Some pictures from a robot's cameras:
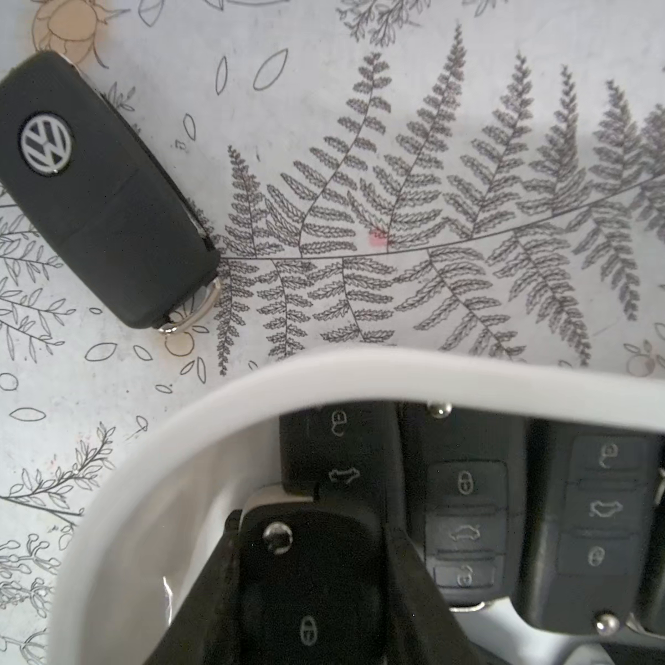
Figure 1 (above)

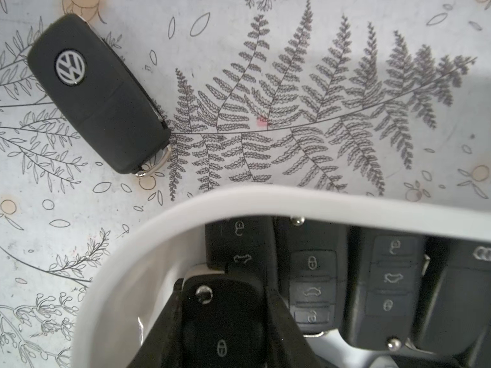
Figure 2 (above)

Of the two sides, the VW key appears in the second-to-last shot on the left.
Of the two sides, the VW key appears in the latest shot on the left.
